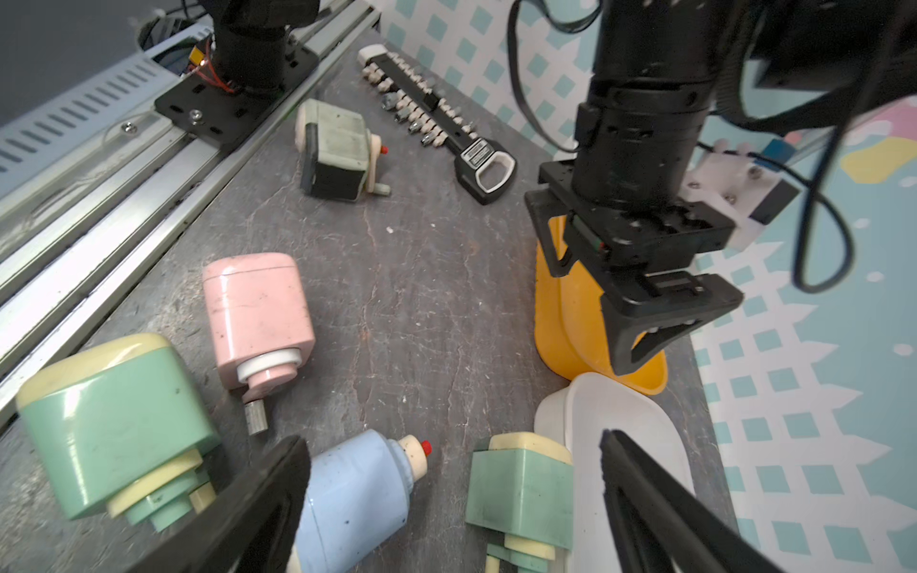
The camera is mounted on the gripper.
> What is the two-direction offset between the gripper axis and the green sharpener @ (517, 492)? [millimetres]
The sideways and vertical offset from the gripper's axis to the green sharpener @ (517, 492) is 45 mm to the right and 141 mm down.
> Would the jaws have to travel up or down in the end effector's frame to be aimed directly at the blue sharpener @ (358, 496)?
In gripper coordinates, the vertical direction toward the blue sharpener @ (358, 496) is down.
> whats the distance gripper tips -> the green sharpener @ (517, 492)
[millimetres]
The gap between the jaw tips and the green sharpener @ (517, 492) is about 167 mm.
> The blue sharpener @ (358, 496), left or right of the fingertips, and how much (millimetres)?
With respect to the gripper tips, the lateral displacement of the blue sharpener @ (358, 496) is 50 mm to the left.
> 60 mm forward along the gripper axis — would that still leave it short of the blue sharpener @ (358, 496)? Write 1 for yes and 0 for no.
0
